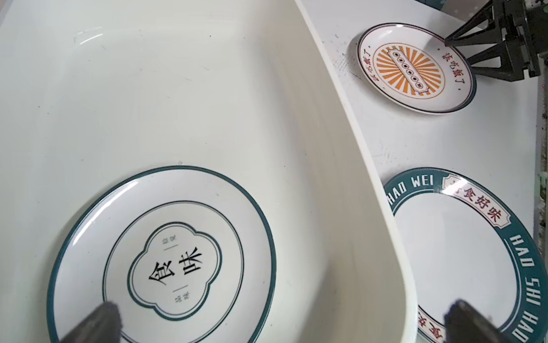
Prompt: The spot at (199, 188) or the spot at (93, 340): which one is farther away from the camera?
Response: the spot at (199, 188)

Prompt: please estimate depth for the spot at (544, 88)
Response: 0.533 m

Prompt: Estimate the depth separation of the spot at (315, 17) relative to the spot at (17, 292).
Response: 0.237 m

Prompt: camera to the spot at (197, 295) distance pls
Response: 0.302 m

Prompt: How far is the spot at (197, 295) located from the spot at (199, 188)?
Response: 0.096 m

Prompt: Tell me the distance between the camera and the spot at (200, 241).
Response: 0.325 m

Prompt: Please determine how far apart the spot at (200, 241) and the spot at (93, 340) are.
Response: 0.239 m

